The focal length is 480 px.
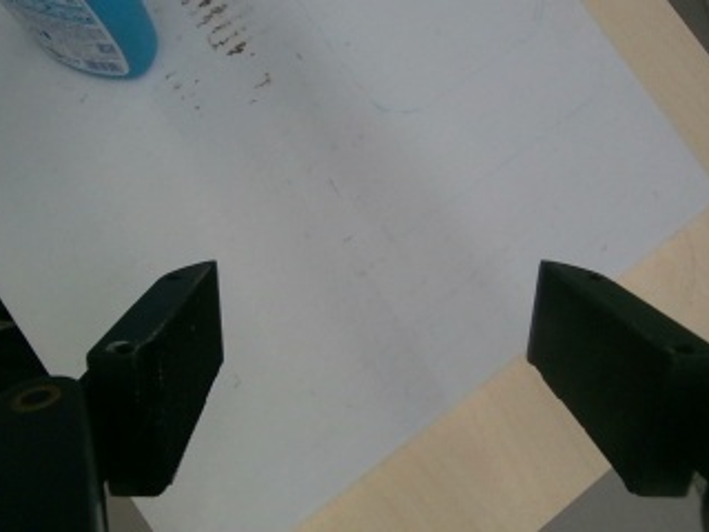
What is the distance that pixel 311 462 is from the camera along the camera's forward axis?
333 millimetres

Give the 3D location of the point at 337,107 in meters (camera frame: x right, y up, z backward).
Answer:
(-0.013, 0.121, -0.366)

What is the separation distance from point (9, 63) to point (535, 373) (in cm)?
45.6

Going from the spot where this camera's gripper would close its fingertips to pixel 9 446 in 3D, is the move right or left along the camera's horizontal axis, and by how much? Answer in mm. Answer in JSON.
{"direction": "left", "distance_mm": 43}

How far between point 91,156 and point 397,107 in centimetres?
22.9

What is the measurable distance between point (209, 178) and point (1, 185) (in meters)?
0.145

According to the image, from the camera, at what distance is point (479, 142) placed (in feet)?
1.241

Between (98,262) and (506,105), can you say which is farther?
(506,105)

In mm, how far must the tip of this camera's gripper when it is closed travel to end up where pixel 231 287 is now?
244

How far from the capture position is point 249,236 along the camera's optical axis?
1.132ft

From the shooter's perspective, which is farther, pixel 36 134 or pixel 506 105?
pixel 506 105

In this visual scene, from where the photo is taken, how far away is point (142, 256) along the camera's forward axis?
33.3 centimetres

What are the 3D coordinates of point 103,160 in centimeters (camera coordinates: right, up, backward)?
(-18.1, 7.6, -33.7)

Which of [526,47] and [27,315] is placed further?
[526,47]

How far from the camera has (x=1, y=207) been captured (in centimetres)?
32.5

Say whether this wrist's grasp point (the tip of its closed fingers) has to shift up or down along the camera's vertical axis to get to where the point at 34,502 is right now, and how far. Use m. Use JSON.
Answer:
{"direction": "down", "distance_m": 0.017}

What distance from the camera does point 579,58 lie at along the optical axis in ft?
1.312

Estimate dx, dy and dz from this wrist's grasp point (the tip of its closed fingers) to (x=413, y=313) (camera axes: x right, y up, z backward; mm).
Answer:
(39, -28, -242)

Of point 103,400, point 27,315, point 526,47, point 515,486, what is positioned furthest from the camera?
point 526,47

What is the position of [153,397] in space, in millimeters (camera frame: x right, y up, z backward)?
(-30, -19, -69)

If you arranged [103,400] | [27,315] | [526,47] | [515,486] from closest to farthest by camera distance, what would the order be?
[103,400] < [27,315] < [515,486] < [526,47]

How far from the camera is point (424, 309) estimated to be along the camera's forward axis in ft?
1.169

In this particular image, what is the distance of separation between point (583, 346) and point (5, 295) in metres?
0.363

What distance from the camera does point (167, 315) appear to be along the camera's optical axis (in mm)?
76

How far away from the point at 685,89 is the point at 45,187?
0.529 metres

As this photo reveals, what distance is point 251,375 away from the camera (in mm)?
334

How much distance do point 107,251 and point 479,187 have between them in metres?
0.278
